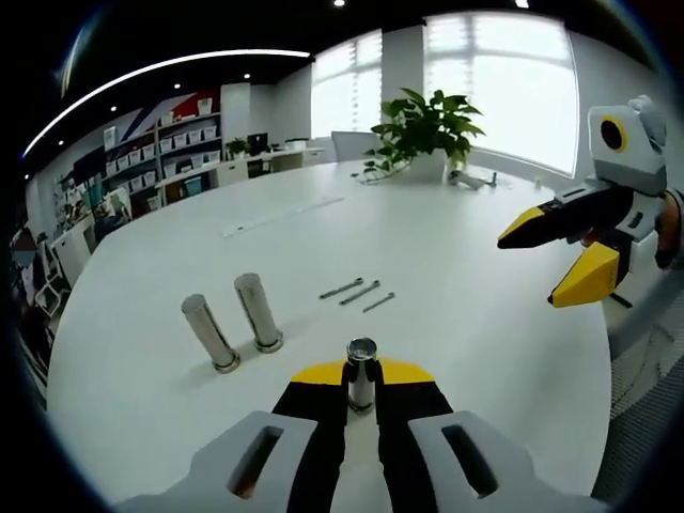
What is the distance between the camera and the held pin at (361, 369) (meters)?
about 0.099 m
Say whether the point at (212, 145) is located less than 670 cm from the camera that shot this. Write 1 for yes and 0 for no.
1
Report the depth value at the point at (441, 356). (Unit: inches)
about 6.3 in
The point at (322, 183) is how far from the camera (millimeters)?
about 711 mm
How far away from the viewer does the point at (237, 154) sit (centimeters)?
about 256.8 cm
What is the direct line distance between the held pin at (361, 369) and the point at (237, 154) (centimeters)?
about 334.1 cm
